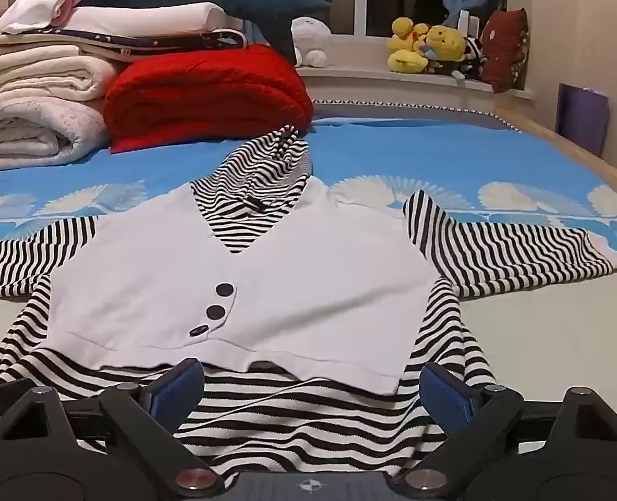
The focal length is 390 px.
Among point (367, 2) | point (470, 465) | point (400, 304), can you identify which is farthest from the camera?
point (367, 2)

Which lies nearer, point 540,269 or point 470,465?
point 470,465

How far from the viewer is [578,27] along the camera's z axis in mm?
1064

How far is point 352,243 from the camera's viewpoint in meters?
0.526

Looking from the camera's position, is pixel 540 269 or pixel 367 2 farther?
pixel 367 2

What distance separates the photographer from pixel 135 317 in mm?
393

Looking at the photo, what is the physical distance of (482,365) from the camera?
11.38 inches

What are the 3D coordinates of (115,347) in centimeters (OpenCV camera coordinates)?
(-19.8, 9.6, 35.2)

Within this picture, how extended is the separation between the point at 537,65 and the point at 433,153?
87.8 cm

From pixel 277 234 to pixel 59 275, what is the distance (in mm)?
317

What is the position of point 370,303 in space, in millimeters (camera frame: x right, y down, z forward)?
(66, 56, 406)

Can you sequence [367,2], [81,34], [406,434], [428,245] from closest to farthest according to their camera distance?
[406,434] → [428,245] → [81,34] → [367,2]

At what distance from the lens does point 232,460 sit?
251 mm

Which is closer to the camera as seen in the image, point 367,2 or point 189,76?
point 189,76

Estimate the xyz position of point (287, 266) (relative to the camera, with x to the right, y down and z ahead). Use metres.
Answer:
(-0.026, 0.020, 0.480)

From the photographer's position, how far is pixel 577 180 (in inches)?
30.69

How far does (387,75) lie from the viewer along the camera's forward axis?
1353 millimetres

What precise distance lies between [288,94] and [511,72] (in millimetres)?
988

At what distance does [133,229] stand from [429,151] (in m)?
0.699

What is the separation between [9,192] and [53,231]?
433mm

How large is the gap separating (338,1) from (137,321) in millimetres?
2187

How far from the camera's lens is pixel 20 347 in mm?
316

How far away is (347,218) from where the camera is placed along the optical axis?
587mm
